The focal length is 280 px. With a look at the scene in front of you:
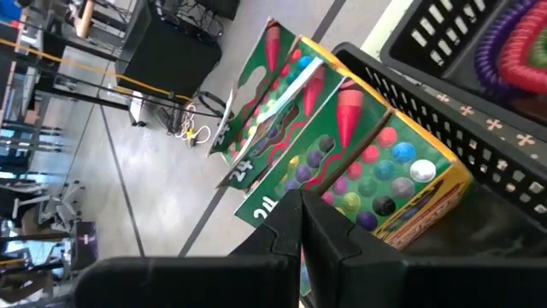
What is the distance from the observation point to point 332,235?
6.8 cm

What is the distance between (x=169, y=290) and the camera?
3.5 cm

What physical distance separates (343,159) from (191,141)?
2.332m

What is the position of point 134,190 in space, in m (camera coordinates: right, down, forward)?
(-1.527, 0.364, 2.977)

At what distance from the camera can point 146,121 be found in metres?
3.019

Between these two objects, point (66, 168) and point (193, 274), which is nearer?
point (193, 274)

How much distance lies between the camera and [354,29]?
4.571 feet

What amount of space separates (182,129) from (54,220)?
3.407 metres

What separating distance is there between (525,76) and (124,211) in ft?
11.483

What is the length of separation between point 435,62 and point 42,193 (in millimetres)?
5715

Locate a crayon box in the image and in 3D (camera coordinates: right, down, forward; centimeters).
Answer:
[342, 162], at (2.8, 0.3, 11.6)

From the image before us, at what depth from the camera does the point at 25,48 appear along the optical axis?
6.477 feet

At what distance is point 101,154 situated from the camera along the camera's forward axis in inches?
154.51

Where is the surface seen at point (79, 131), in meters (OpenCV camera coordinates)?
(-3.395, -0.438, 4.749)

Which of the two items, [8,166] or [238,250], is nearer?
[238,250]

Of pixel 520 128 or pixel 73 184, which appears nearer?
pixel 520 128

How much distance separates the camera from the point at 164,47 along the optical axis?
190.7 centimetres

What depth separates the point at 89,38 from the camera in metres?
2.045
